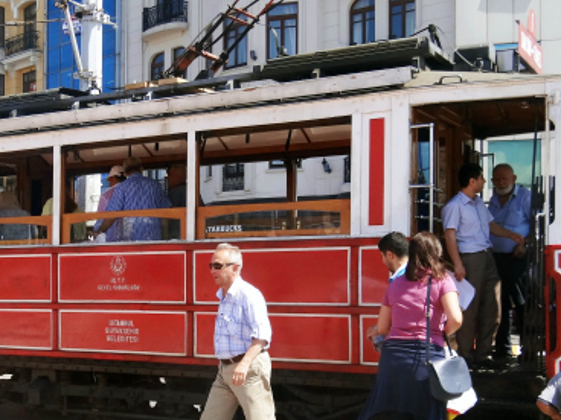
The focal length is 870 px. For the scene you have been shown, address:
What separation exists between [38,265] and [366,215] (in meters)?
3.51

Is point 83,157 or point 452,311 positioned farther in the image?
point 83,157

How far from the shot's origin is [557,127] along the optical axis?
6.76 meters

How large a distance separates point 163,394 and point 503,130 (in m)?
4.27

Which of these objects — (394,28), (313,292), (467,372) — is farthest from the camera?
(394,28)

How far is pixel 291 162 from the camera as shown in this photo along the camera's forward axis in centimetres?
910

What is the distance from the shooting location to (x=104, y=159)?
31.5ft

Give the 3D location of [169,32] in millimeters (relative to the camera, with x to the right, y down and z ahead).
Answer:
(-3564, -5725, 27902)

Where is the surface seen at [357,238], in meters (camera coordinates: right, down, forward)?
(0.62, 0.23, 7.09)

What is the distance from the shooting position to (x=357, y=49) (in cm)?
769

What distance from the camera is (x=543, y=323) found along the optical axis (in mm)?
6753

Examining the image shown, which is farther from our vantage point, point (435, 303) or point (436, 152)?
point (436, 152)

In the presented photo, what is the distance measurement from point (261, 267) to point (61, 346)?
2.38 m

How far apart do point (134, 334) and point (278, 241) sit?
173 cm

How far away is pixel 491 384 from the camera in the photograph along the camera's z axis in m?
6.79

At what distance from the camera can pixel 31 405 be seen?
8.77 metres

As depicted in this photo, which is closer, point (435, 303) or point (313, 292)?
point (435, 303)

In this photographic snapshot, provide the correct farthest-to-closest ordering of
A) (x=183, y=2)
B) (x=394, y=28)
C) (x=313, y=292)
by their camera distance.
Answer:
1. (x=183, y=2)
2. (x=394, y=28)
3. (x=313, y=292)

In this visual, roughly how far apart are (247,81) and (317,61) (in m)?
0.87

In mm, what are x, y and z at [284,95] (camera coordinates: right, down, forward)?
(31, -1008, 7646)

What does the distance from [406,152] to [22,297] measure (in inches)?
166

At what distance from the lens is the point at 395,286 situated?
5.63 m

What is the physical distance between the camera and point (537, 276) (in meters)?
6.96
